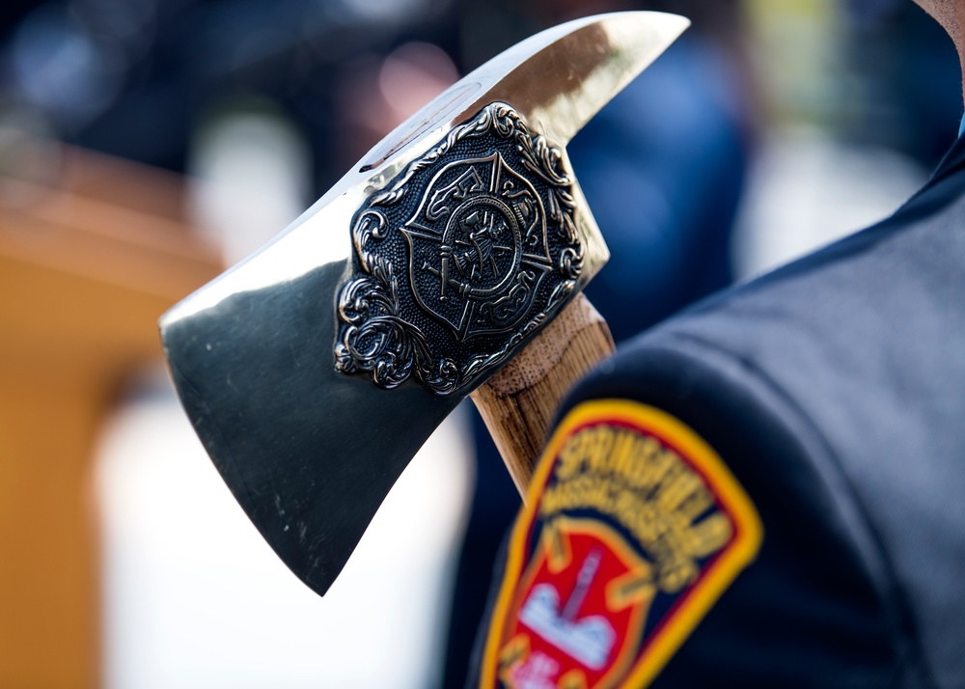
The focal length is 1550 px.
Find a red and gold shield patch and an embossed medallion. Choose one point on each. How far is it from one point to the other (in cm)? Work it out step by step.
Red and gold shield patch: at (616, 551), depth ≈ 50.2 cm
Embossed medallion: at (459, 257), depth ≈ 61.7 cm
Difference across the image ≈ 11.5 cm
Depth difference = 61.7 - 50.2 = 11.5 cm
Distance = √(difference across the image² + depth difference²) = √(11.5² + 11.5²) = 16.3 cm
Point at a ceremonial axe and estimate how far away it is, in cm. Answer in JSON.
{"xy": [411, 296], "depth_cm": 61.0}
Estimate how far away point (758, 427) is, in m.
0.478
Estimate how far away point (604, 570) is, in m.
0.504
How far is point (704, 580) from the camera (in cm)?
48.6
